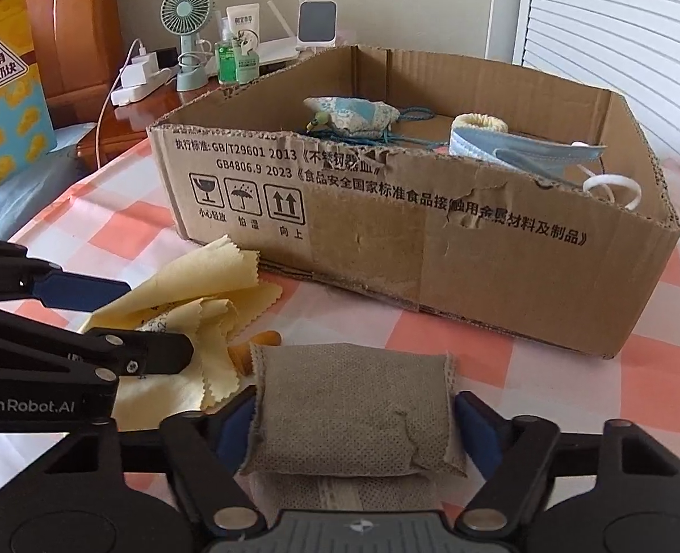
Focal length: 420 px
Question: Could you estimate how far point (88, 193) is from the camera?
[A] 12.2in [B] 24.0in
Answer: A

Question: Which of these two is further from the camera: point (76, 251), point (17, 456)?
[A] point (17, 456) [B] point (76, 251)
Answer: B

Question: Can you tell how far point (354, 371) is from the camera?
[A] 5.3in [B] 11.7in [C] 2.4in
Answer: A

